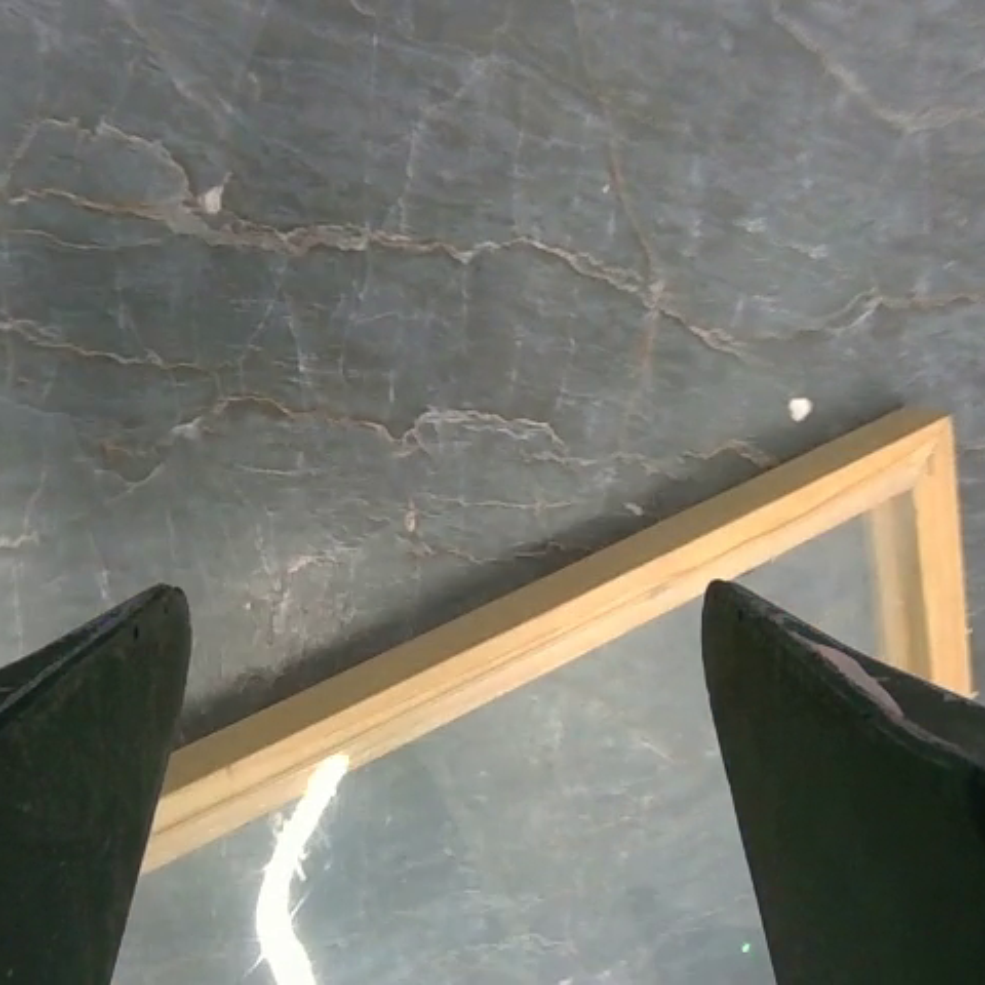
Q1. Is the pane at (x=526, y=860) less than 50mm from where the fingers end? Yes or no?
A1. no

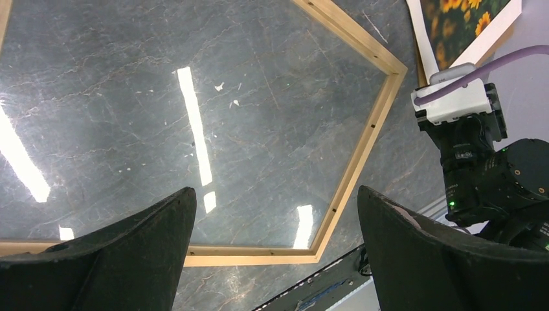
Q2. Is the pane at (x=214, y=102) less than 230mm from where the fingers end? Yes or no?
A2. yes

